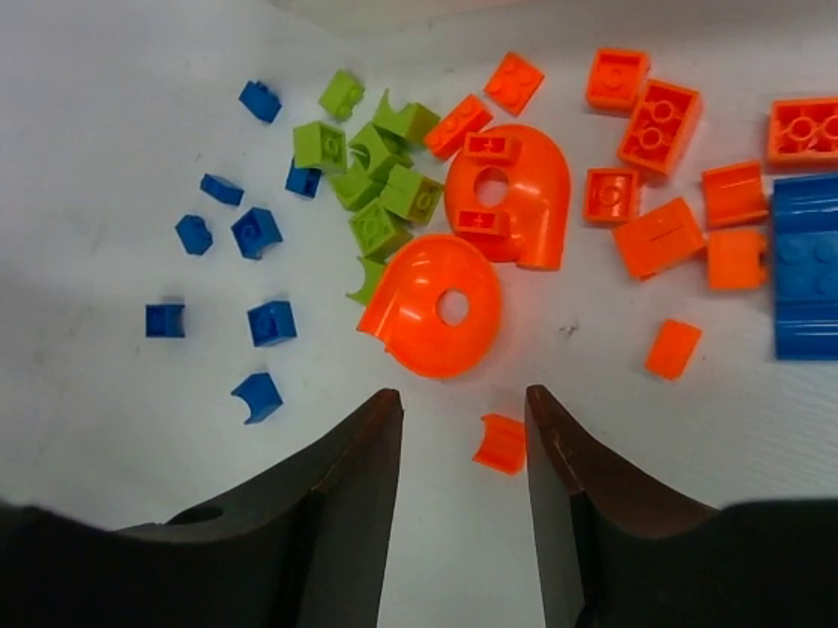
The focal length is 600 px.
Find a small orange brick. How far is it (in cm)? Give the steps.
Pixel: (676, 341)
Endpoints: (659, 376), (685, 323)
Apparent size = √((685 − 659)² + (376 − 323)²) = 59 px
Real size ≈ 1.6 cm
Depth = focal length × real size / apparent size = 600 × 1.6 / 59 = 16.3 cm
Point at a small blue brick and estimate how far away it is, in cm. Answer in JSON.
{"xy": [256, 229], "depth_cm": 24.5}
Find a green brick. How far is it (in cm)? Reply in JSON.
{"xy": [382, 235], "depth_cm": 21.5}
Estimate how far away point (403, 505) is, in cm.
22.4
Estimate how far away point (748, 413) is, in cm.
17.2
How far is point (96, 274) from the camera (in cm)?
30.6
